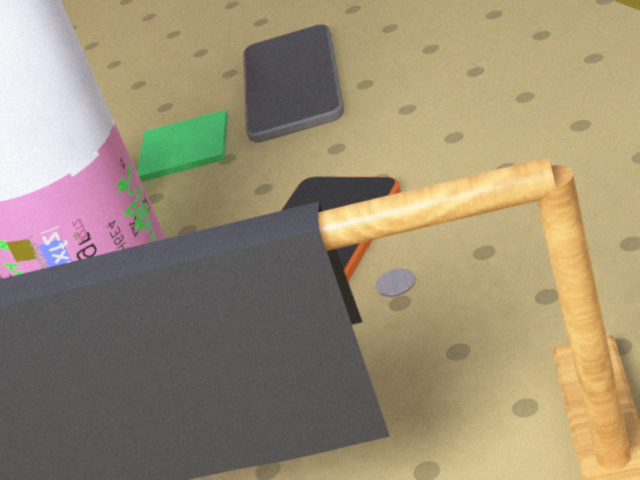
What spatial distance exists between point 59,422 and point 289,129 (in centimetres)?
39.6

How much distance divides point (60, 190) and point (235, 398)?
0.144 m

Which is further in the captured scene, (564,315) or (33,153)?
(33,153)

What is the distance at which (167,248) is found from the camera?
479 mm

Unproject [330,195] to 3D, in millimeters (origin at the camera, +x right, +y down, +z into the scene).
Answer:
(6, -27, 781)

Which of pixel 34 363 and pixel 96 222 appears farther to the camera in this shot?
pixel 96 222

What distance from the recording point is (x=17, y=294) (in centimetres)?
48.5

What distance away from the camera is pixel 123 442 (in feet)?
1.704

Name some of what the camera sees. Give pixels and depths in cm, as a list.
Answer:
- tile [183, 145]: 89.3 cm
- phone [291, 84]: 91.4 cm

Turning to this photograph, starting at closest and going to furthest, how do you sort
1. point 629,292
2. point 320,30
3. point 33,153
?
1. point 33,153
2. point 629,292
3. point 320,30

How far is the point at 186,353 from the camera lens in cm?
49.5

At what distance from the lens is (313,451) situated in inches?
20.49

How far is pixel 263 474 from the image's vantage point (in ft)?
2.013

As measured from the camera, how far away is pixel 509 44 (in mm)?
887

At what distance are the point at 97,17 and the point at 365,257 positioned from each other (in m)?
0.516

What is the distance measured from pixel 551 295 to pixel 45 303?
28.6 centimetres

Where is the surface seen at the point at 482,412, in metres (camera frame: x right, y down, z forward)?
(0.078, 0.082, 0.605)

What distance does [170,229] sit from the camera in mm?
818
